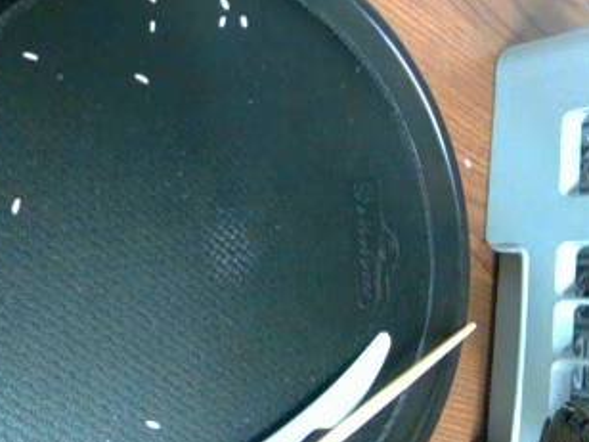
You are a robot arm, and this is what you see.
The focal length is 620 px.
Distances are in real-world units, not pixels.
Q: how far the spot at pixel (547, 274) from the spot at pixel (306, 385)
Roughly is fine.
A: Approx. 20cm.
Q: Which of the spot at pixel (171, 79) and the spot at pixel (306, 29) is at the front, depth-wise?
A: The spot at pixel (171, 79).
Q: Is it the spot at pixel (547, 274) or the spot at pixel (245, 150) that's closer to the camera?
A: The spot at pixel (245, 150).
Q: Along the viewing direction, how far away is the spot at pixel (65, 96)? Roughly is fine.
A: Approx. 29cm.
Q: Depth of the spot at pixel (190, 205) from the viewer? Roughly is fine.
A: Approx. 33cm.
